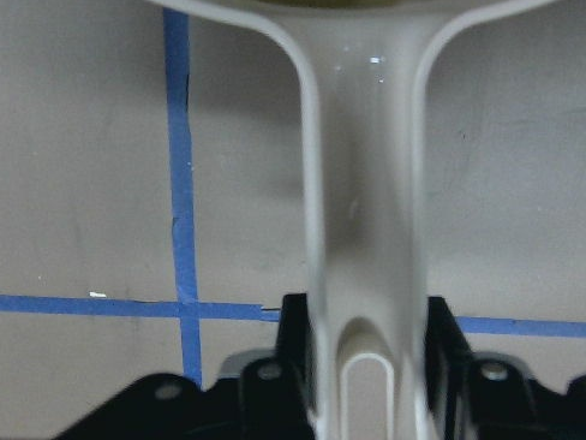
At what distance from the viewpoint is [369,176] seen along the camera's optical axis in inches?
6.08

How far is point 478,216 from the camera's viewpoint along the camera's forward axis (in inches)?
9.97

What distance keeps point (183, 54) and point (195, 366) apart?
0.155 m

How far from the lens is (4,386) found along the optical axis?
29.6 centimetres

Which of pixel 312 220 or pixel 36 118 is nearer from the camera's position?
pixel 312 220

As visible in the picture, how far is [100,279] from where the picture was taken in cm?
27.3

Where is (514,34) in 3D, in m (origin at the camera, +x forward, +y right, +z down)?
(0.223, 0.091, -0.077)

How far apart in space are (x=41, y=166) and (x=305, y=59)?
0.528 ft

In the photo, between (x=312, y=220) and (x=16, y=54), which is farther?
(x=16, y=54)

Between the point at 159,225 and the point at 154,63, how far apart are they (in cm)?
7.3

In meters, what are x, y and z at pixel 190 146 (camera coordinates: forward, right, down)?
(0.246, -0.045, -0.032)

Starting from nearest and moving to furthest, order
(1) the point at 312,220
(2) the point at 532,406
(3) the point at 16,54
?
(2) the point at 532,406 → (1) the point at 312,220 → (3) the point at 16,54

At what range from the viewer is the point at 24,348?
288 mm

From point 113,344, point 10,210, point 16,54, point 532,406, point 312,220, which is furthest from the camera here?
point 113,344

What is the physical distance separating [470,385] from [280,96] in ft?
0.532

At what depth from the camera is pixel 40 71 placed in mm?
235

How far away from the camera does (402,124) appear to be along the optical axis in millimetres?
148

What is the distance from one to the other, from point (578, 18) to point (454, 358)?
17.2cm

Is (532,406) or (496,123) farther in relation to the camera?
(496,123)

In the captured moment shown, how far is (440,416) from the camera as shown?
0.409 ft

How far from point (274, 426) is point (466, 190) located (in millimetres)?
184

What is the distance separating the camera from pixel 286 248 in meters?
0.264

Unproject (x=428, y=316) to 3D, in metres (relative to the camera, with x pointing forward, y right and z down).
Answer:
(0.143, 0.035, 0.025)
